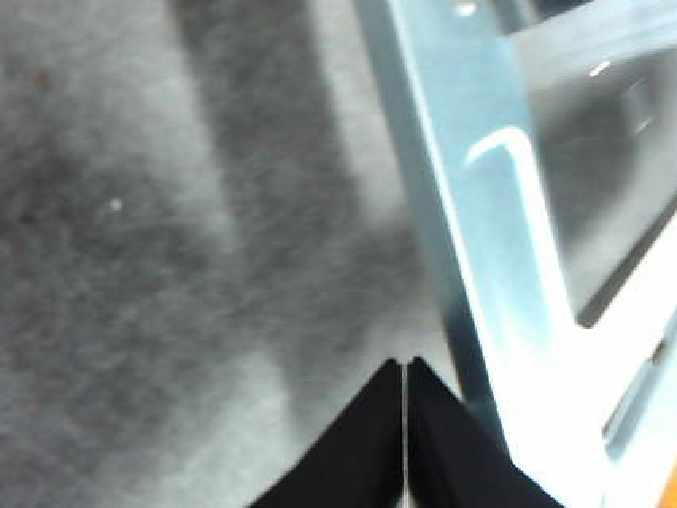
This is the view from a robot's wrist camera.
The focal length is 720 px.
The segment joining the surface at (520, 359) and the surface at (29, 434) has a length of 3 inches.
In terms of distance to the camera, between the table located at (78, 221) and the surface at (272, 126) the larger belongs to the surface at (272, 126).
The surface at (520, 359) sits 5 inches from the camera.
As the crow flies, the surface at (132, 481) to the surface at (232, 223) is 2 inches.
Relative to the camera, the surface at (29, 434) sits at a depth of 4 inches.
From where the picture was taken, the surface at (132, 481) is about 5 inches away.
